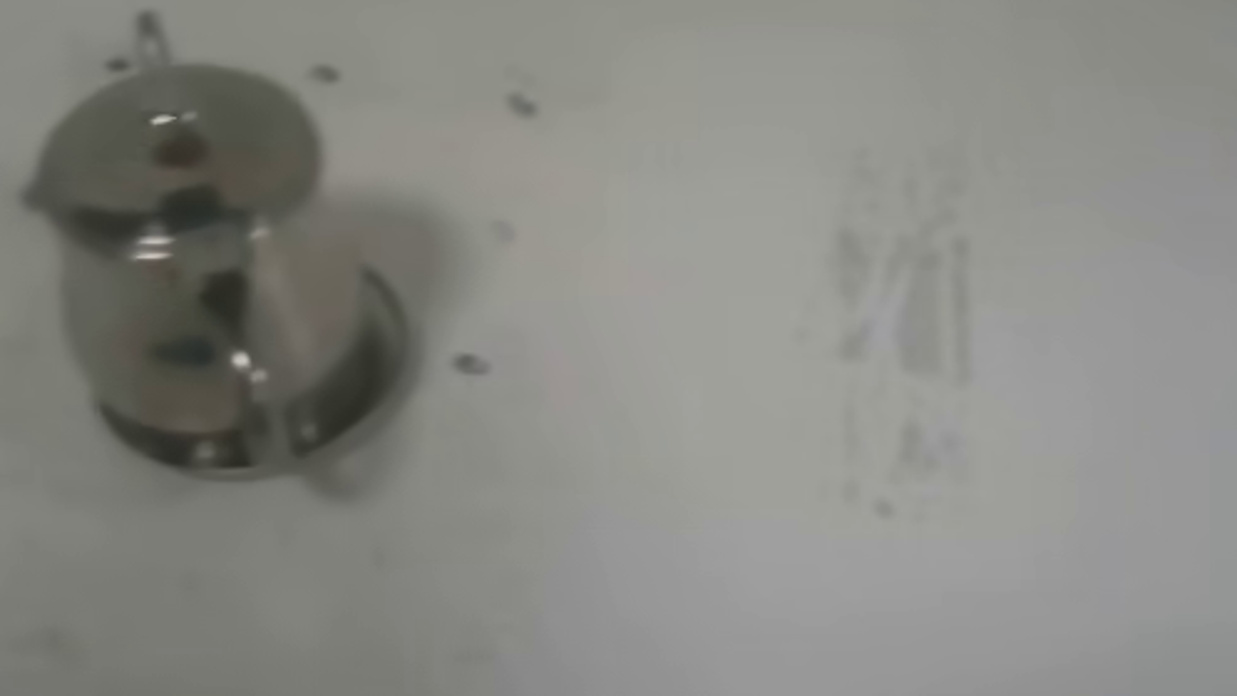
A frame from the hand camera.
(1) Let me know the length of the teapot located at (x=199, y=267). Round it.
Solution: About 12 centimeters
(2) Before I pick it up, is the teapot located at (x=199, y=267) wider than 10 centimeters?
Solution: No
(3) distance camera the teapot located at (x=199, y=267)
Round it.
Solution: About 39 centimeters
